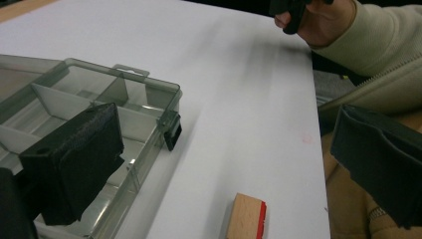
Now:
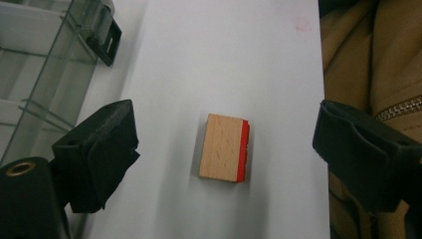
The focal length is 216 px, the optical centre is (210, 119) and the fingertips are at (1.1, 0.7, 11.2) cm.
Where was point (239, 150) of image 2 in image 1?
[258, 223]
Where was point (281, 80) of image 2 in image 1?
[291, 176]
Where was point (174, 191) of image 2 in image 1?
out of view
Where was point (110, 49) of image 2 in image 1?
[173, 140]
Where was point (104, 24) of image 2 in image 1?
[176, 125]
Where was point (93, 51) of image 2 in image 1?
[165, 140]
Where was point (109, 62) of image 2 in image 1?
[171, 148]
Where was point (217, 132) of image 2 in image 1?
[242, 207]
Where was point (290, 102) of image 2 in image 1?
[298, 193]
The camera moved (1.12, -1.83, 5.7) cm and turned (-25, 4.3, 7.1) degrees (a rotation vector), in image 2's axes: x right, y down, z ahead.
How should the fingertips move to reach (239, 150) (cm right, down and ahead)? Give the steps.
Same point in image 1: (258, 223)
Lens distortion: small
With the camera's turn undone = (258, 223) rotated by (25, -4.3, -7.1) degrees = (243, 116)
Shift in y = 116 - 150 = -34 px
Pixels from centre = 116 - 119 = -3 px
Depth = (focal length * move down - pixels from centre * move ahead) / shift = (216 * (-1.83) - (-3) * 5.7) / (-34) = (-395.28 - (-17.1)) / (-34) = -378.18 / (-34) = 11.1 cm
Right of the camera = (x - centre x) * depth / focal length = (239 - 210) * 11.1 / 216 = 1.5 cm
Down from the camera = (y - centre y) * depth / focal length = (150 - 119) * 11.1 / 216 = 1.6 cm
Offset = (right, down, depth) - fingertips = (1.5, 1.6, 11.1) - (1.1, 0.7, 11.2) = (0.4, 0.9, -0.1) cm
Would closing now pinch that exact spot? yes
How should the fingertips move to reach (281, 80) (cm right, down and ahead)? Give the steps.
Same point in image 1: (291, 176)
Lens distortion: small
With the camera's turn undone = (291, 176) rotated by (25, -4.3, -7.1) degrees = (273, 71)
Shift in y = 71 - 80 = -9 px, too small to triangulate
Depth by eye: about 15.1 cm
Right of the camera = (x - centre x) * depth / focal length = (281 - 210) * 15.1 / 216 = 5.0 cm
Down from the camera = (y - centre y) * depth / focal length = (80 - 119) * 15.1 / 216 = -2.7 cm
Offset = (right, down, depth) - fingertips = (5.0, -2.7, 15.1) - (1.1, 0.7, 11.2) = (3.9, -3.4, 3.9) cm
Would closing now pinch that exact spot? no
